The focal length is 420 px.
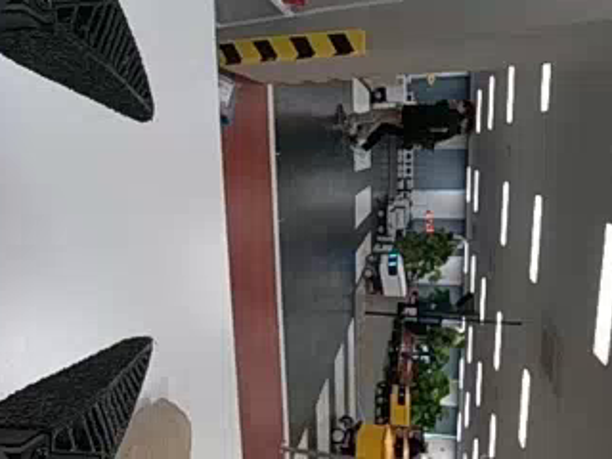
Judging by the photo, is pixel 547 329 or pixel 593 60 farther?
pixel 547 329

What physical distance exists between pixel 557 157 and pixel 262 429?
4674mm

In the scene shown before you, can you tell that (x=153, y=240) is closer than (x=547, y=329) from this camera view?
Yes

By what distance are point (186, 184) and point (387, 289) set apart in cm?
703.4

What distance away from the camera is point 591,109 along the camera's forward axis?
4049mm

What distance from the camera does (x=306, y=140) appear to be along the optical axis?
4.088 m

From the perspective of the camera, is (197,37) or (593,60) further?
(593,60)

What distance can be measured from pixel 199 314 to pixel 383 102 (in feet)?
29.759

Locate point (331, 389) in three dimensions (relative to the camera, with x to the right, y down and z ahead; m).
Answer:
(0.335, 2.043, 5.288)

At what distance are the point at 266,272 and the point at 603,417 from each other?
3323mm

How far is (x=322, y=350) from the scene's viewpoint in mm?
4798

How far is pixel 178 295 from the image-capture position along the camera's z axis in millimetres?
478

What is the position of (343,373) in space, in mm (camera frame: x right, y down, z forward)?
(541, 2074, 5933)

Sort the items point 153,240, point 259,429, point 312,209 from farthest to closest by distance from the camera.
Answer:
point 312,209 → point 259,429 → point 153,240

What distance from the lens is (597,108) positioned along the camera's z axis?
3911mm

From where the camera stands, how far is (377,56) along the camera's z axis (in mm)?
2092

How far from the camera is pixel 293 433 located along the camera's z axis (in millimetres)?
3876

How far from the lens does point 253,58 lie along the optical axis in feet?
6.883

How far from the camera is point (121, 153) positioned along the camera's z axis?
386 mm

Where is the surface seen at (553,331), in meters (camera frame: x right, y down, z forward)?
(3.126, 1.292, 5.090)

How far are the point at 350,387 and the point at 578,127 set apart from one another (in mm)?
4708

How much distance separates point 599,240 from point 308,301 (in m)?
2.871

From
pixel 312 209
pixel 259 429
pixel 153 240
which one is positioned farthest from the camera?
pixel 312 209
